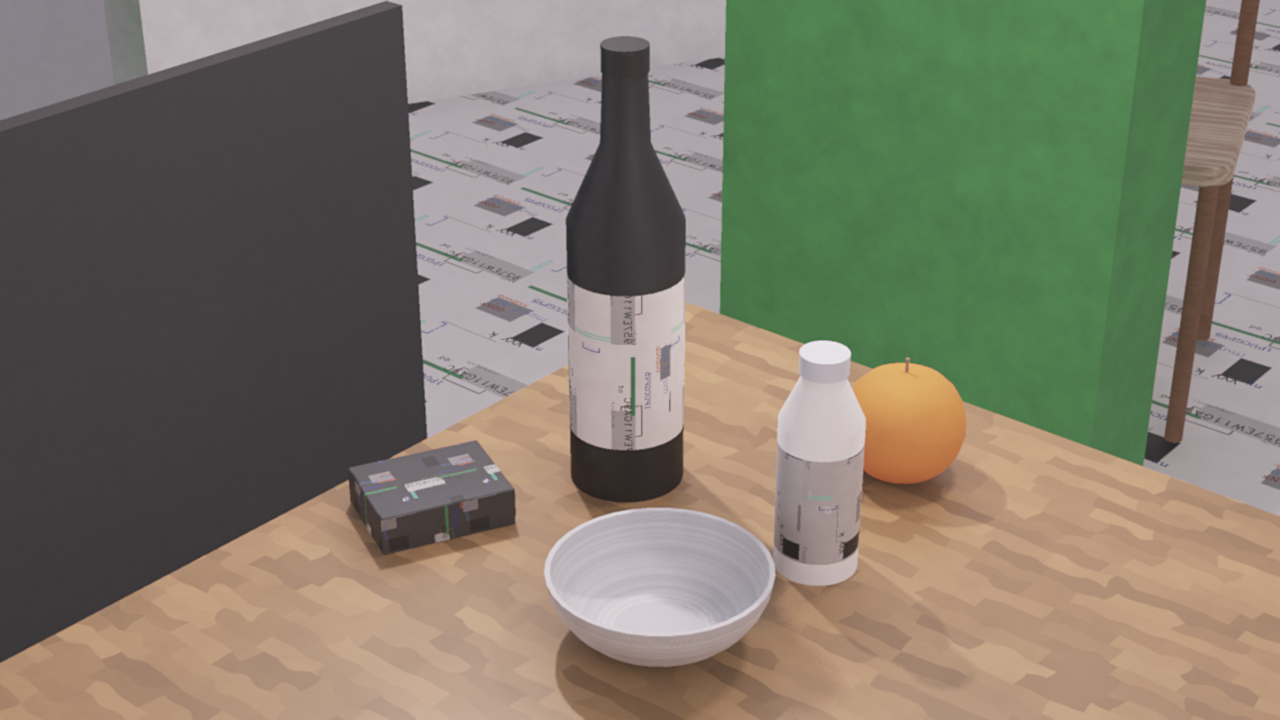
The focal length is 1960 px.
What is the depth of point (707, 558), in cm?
119.1
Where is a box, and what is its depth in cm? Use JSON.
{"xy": [431, 496], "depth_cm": 124.6}
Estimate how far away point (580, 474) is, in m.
1.298
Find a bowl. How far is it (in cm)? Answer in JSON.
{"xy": [659, 584], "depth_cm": 119.2}
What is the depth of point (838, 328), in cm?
265.9
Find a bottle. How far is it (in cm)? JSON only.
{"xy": [819, 471], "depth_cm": 116.7}
